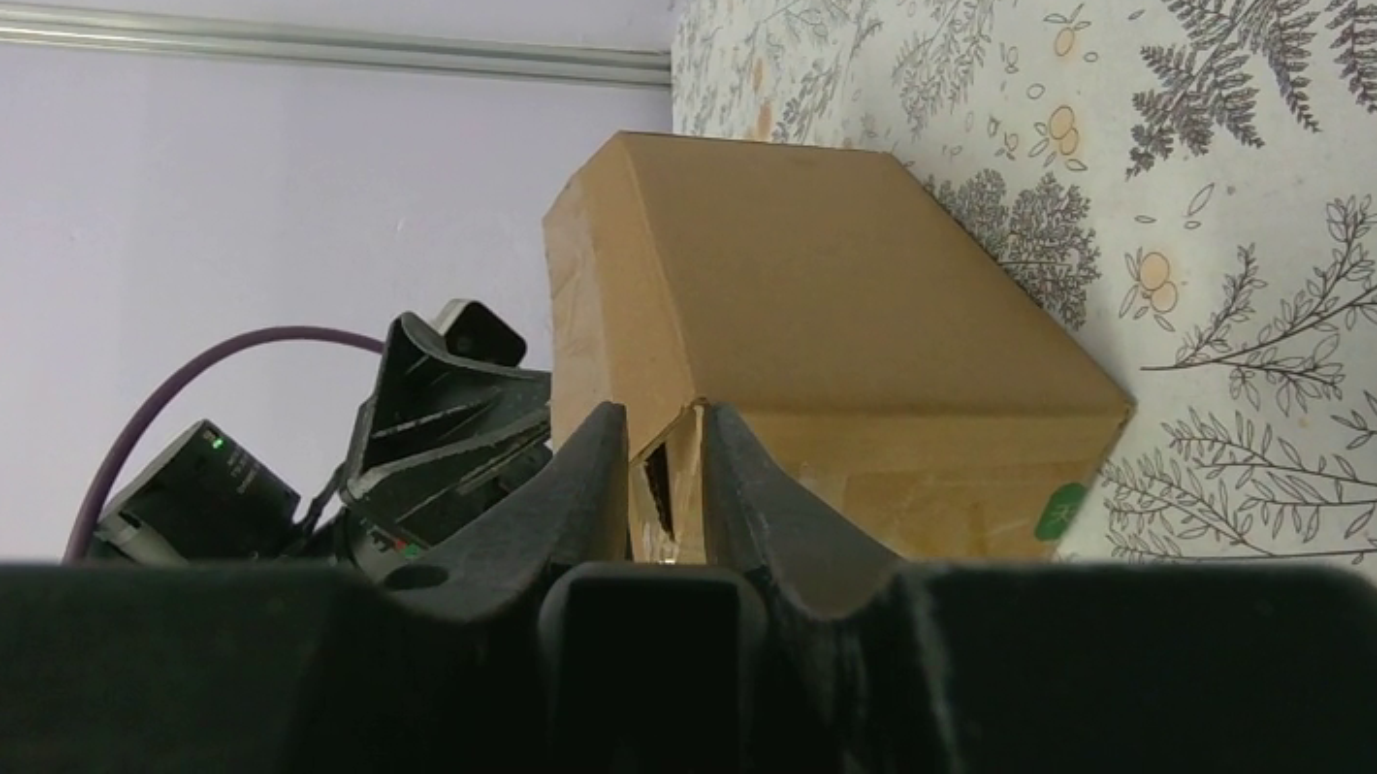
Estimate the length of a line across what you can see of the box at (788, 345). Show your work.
True size ~ 15.6 cm
Edges: (553, 350), (1071, 341)
Apparent size = sqrt((1071 - 553)**2 + (350 - 341)**2) = 518 px
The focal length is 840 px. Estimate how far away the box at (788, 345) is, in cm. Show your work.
Distance from the camera = focal length * true size / apparent size = 840 * 15.6 / 518 = 25.3 cm
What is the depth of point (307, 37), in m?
0.870
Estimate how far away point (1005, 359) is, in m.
0.226
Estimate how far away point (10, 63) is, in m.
0.835
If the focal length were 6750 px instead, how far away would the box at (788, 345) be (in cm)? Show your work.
Distance from the camera = focal length * true size / apparent size = 6750 * 15.6 / 518 = 203.3 cm
